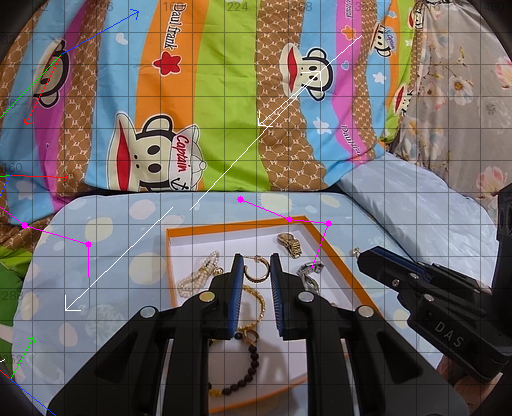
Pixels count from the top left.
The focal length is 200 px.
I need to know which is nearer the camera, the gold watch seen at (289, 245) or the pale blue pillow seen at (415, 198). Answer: gold watch
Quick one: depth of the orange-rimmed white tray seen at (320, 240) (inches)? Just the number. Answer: 10.6
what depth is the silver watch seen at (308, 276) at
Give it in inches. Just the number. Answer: 9.0
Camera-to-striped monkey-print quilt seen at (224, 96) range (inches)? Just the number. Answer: 15.2
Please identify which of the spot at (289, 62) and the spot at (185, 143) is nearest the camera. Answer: spot at (185, 143)
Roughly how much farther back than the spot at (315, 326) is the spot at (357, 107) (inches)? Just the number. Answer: 21.1
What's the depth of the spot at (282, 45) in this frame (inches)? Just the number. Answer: 16.2
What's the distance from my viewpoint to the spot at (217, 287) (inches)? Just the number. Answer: 3.4
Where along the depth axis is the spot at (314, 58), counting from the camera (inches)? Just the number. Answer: 18.0
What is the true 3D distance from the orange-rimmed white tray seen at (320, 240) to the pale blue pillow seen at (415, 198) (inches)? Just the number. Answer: 17.4
